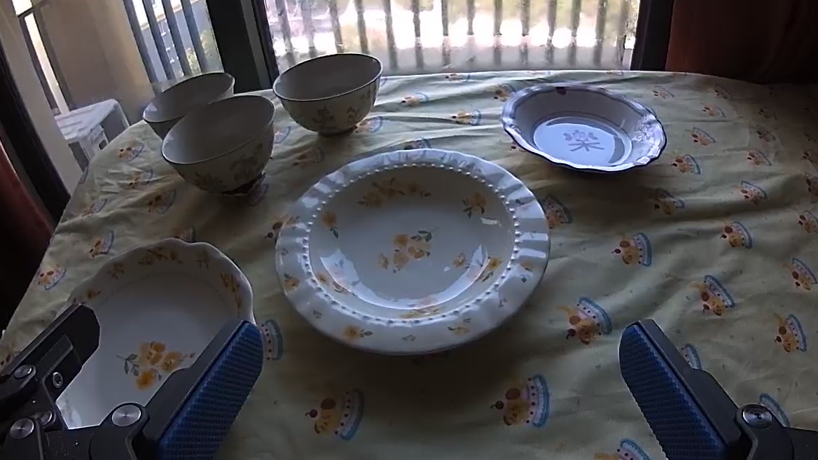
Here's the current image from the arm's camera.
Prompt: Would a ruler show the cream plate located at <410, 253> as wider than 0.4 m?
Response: no

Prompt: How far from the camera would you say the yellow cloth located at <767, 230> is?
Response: 0.334 m

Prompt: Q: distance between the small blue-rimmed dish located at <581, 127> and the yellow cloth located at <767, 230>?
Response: 0.237 m

